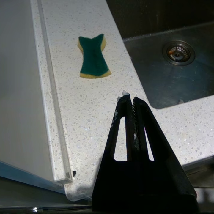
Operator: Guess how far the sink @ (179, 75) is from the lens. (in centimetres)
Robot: About 64.9 centimetres from the camera.
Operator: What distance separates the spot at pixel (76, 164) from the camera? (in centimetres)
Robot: About 31.0 centimetres from the camera.
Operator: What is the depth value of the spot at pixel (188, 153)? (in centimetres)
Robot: The camera is 30.9 centimetres from the spot at pixel (188, 153).
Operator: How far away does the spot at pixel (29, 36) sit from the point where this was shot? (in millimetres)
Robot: Looks like 339 millimetres.
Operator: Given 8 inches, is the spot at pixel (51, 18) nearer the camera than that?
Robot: No.
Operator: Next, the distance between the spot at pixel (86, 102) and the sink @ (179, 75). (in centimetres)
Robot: I get 41.3 centimetres.
